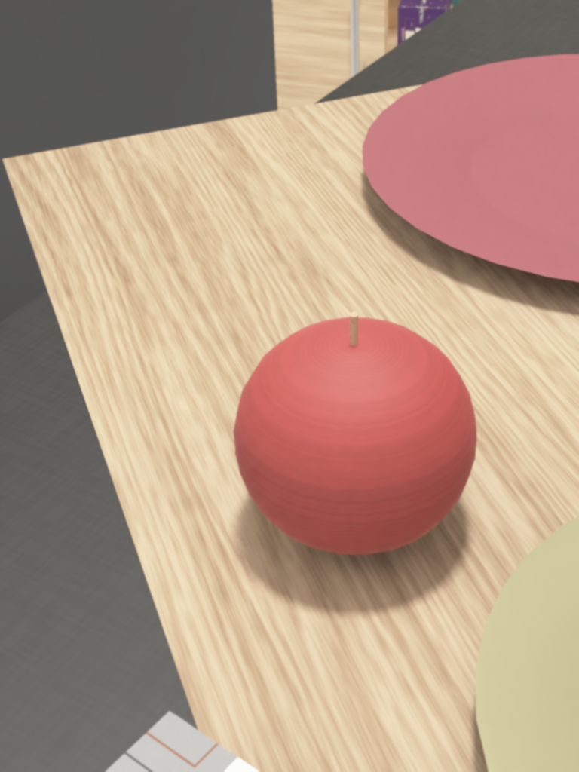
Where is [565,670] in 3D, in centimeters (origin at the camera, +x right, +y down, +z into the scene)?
(7.6, 7.8, 32.1)

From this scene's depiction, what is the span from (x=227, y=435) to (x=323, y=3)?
1.166 metres

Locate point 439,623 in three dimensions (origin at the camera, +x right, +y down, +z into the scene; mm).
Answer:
(45, 71, 350)

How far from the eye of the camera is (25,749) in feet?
1.050

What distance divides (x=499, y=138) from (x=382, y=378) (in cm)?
31.0

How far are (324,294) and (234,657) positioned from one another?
20.0 centimetres

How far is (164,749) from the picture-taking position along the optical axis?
0.298m

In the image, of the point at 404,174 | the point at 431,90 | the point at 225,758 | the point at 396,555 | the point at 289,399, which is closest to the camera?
the point at 225,758

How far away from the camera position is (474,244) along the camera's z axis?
500 mm

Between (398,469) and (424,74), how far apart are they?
16.45 inches

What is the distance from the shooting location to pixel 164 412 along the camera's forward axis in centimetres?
43.8

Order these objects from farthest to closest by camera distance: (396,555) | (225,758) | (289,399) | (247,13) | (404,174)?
(247,13) > (404,174) > (396,555) > (289,399) > (225,758)

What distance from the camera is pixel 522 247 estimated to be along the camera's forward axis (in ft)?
1.646

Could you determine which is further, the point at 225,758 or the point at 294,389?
the point at 294,389

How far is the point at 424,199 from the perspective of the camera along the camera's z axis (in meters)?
0.539

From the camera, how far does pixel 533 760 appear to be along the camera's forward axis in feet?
0.969

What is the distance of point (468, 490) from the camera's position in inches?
15.63

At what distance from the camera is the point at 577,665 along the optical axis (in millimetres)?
323

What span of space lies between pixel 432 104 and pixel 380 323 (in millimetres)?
298

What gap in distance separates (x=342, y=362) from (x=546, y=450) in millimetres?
107

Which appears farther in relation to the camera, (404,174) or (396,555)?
(404,174)

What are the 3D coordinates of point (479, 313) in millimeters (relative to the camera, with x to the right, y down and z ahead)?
(78, -30, 484)

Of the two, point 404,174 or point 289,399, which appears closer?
point 289,399
